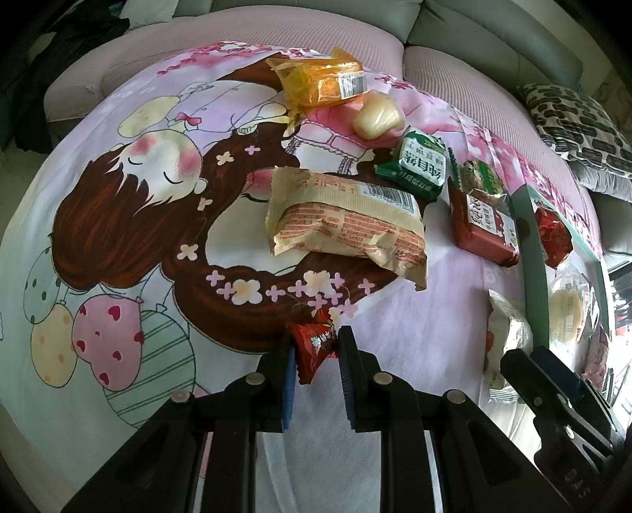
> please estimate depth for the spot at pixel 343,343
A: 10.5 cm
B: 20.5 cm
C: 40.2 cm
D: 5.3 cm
A: 10.5 cm
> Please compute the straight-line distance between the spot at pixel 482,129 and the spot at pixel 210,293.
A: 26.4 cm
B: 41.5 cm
B: 41.5 cm
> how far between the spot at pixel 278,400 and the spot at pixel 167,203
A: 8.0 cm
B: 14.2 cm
B: 14.2 cm
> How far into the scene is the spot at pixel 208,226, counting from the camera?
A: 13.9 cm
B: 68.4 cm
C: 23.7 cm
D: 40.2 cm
A: 13.9 cm
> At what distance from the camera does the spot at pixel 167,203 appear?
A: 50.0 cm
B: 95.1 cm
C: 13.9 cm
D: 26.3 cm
C: 13.9 cm
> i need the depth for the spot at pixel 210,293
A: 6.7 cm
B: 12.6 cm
B: 12.6 cm
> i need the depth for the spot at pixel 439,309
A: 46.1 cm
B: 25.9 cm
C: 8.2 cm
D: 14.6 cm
D: 14.6 cm
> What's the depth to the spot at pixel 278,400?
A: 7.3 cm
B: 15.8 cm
A: 7.3 cm
